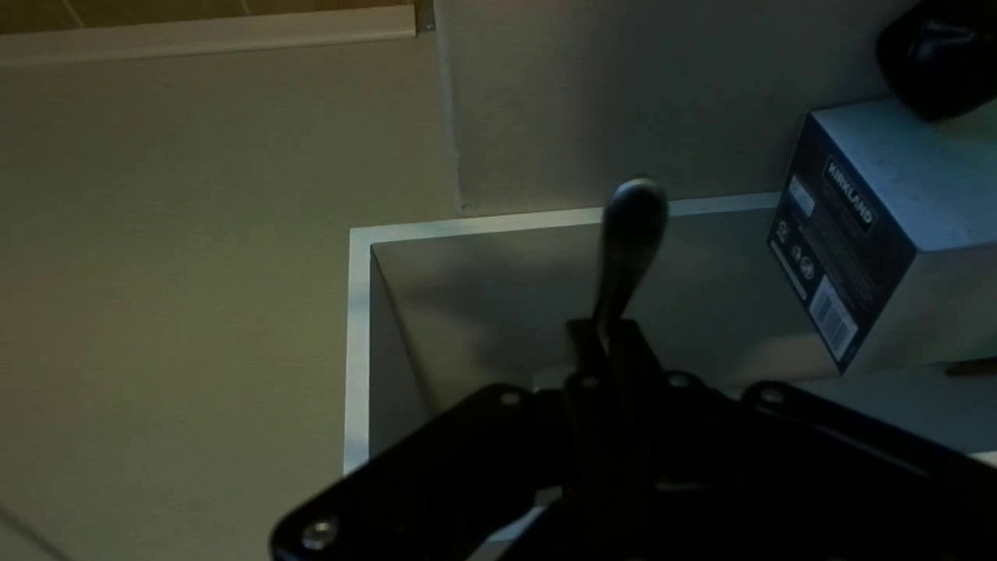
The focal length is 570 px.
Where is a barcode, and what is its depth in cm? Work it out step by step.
Location: (829, 312)
Endpoints: (816, 291), (848, 346)
Size in the image = sqrt((848 - 816)**2 + (346 - 291)**2) = 64 px
True size ~ 3.8 cm
Distance from the camera = focal length * true size / size in the image = 570 * 3.8 / 64 = 33.8 cm
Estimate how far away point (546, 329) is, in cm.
50.7
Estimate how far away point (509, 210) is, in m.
0.38
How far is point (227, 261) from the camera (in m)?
0.79
